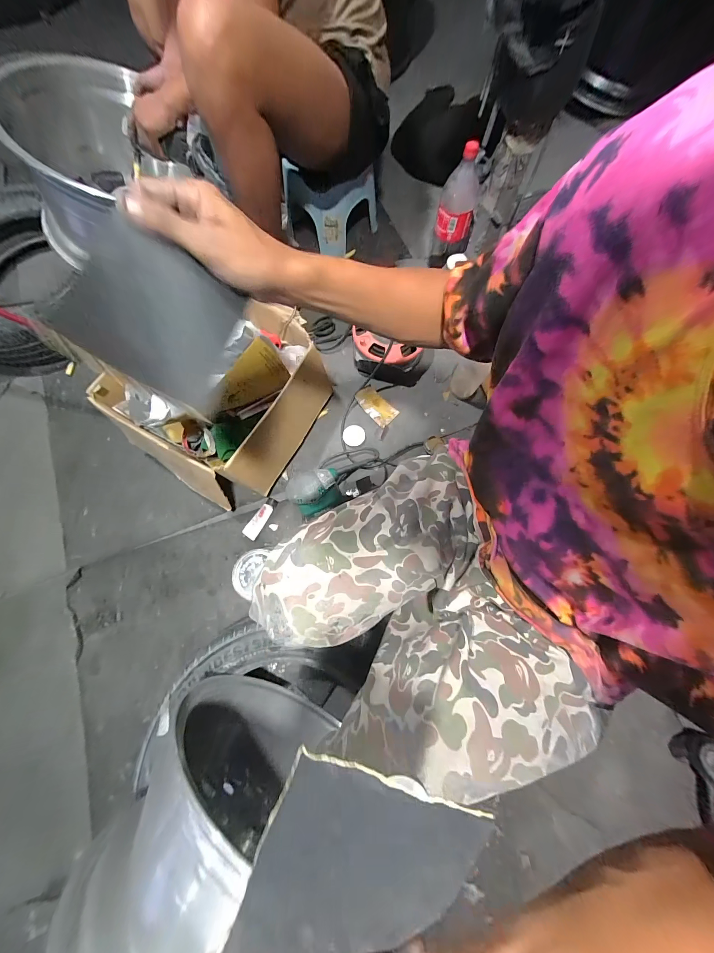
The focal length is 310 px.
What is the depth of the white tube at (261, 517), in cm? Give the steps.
Edge pixels: (272, 499), (247, 538)
Physical size ~ 11.5 cm
Apparent size = sqrt((272 - 247)**2 + (538 - 499)**2) = 46 px
Depth = focal length * physical size / apparent size = 310 * 11.5 / 46 = 77.5 cm
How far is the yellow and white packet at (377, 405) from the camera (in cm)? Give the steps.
Edge pixels: (358, 391), (391, 422)
Physical size ~ 12.5 cm
Apparent size = sqrt((391 - 358)**2 + (422 - 391)**2) = 45 px
Depth = focal length * physical size / apparent size = 310 * 12.5 / 45 = 86.1 cm
